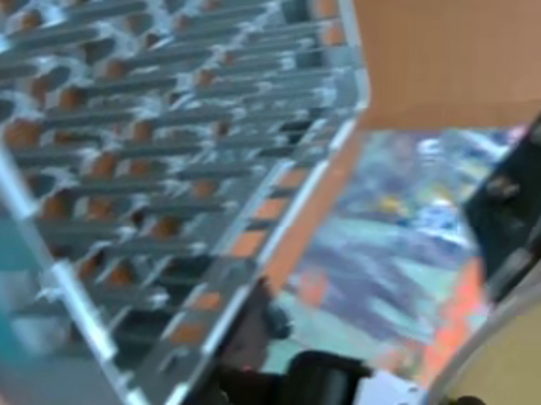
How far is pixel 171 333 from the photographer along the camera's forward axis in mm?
439

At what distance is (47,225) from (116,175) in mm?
91

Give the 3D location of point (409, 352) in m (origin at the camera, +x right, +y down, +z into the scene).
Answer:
(0.286, 0.306, 1.208)

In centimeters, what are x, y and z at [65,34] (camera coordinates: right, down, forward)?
(-12.8, -10.6, 39.8)

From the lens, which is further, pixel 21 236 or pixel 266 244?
pixel 266 244

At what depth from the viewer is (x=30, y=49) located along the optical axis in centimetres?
39.7

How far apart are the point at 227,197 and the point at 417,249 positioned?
59.9cm

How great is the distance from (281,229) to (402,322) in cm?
72.7

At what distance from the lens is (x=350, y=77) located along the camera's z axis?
2.313ft

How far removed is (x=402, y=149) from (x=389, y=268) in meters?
0.256

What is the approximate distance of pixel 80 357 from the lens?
0.348m

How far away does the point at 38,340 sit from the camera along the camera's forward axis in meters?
0.354

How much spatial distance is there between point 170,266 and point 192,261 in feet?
0.062

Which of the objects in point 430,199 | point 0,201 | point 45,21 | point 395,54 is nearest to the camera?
point 0,201

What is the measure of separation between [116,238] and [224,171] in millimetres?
169

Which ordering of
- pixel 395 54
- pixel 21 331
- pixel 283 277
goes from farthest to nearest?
pixel 395 54 → pixel 283 277 → pixel 21 331

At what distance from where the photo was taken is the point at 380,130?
3.165ft

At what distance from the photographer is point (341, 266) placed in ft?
3.790

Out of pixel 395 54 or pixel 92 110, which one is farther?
pixel 395 54

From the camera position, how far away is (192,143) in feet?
1.551

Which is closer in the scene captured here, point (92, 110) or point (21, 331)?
point (21, 331)

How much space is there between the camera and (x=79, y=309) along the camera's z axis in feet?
1.065

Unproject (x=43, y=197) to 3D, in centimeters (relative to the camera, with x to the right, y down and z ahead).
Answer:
(-14.6, -0.3, 41.2)
